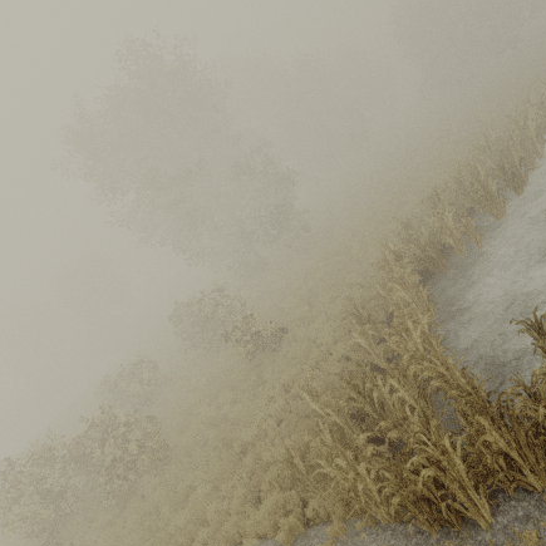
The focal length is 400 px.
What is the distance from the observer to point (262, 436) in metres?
12.3

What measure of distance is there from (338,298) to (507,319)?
7.30m

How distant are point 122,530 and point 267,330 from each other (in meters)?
7.61

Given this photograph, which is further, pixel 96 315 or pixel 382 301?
pixel 96 315

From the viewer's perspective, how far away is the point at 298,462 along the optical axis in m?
8.91

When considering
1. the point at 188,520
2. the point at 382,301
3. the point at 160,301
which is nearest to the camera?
the point at 188,520

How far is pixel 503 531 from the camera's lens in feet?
18.1

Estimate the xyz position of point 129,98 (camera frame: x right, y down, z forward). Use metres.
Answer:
(-8.89, -11.01, 24.93)

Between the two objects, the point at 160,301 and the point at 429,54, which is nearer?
the point at 429,54

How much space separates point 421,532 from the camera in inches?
249

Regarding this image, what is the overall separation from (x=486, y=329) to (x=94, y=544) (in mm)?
13725

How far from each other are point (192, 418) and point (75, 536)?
4.93m

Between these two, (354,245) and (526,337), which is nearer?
(526,337)

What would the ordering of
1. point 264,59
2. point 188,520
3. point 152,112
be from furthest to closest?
point 264,59 → point 152,112 → point 188,520

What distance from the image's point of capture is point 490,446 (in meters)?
5.75

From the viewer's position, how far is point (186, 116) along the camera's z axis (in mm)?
26085

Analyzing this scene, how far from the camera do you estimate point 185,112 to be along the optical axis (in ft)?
86.3
